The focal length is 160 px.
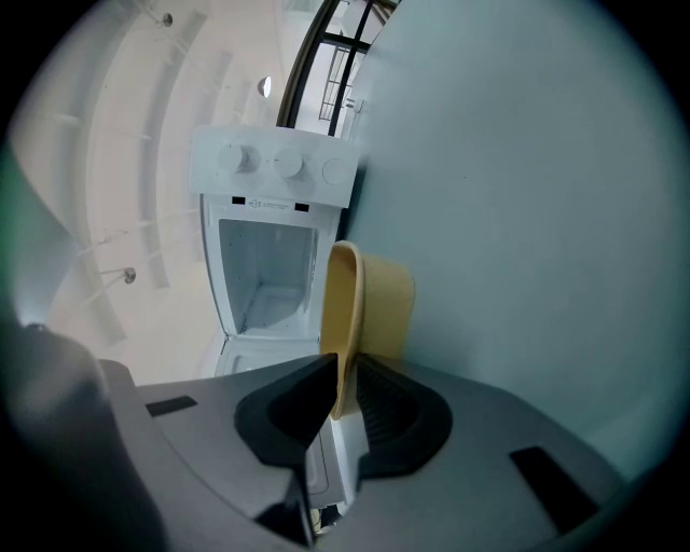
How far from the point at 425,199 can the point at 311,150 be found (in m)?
0.169

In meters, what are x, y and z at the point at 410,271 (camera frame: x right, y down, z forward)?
(0.049, -0.004, 0.122)

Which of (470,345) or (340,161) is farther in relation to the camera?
(340,161)

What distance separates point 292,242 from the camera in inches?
21.01

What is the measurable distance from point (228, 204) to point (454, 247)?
30.3 centimetres

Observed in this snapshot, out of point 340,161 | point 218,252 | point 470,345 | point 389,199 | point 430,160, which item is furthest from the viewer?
point 218,252

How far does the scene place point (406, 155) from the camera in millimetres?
126

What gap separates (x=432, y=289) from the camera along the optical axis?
0.316 ft

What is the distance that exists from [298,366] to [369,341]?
0.052m

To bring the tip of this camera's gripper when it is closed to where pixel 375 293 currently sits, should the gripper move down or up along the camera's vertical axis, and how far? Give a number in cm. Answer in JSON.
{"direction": "up", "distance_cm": 4.1}

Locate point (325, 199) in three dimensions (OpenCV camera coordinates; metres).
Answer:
(-0.031, -0.109, 0.219)

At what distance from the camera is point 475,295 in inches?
2.63

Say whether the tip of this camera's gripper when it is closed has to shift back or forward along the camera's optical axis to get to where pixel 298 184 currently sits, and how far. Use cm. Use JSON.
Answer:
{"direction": "forward", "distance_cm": 9.4}

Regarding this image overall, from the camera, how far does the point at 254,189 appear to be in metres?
0.191

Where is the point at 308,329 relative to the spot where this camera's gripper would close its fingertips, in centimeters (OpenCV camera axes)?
(-8.7, 7.8, 27.9)

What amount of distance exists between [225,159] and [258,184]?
0.180 ft

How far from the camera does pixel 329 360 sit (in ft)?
0.314

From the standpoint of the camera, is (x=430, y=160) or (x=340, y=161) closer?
(x=430, y=160)

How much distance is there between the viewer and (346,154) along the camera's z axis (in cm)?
19.2

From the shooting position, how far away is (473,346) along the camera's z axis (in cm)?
6.4

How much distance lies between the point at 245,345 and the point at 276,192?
13.85 inches

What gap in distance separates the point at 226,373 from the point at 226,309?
14.1 cm

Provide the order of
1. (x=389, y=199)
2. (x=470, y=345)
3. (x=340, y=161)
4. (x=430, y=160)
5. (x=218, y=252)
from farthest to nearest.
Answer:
(x=218, y=252) → (x=340, y=161) → (x=389, y=199) → (x=430, y=160) → (x=470, y=345)

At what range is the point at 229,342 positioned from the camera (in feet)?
1.089

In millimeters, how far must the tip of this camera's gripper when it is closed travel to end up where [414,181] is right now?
145

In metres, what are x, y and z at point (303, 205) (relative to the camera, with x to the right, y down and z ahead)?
(-0.070, -0.115, 0.246)
